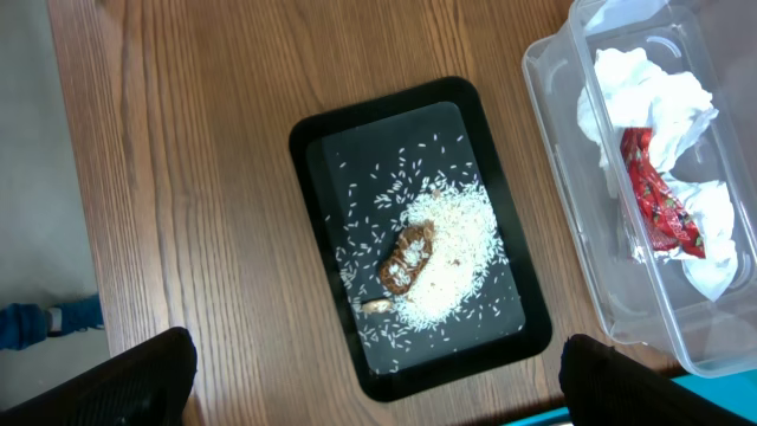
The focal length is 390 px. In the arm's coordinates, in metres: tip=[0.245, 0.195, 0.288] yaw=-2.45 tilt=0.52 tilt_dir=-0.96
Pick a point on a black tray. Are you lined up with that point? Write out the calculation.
Black tray: at (353, 137)
Spot straight below the gripper: (365, 266)
Gap right in the picture ≈ -0.014 m
Gap up in the picture ≈ 0.132 m
Picture right, in the arm's axes = (cos(yaw), sin(yaw)) = (cos(-2.45), sin(-2.45)) = (-0.770, -0.638)
Picture up, in the arm's axes = (-sin(yaw), cos(yaw)) = (0.638, -0.770)
Move = gap right × picture right + gap up × picture up = -0.014 × (-0.770, -0.638) + 0.132 × (0.638, -0.770) = (0.095, -0.093) m
Goal = tip + move = (0.245, 0.195) + (0.095, -0.093) = (0.340, 0.102) m
Distance to move = √(0.095² + (-0.093)²) = 0.133 m
Lined up (within 0.02 m)? 0.133 ≥ 0.02, so no
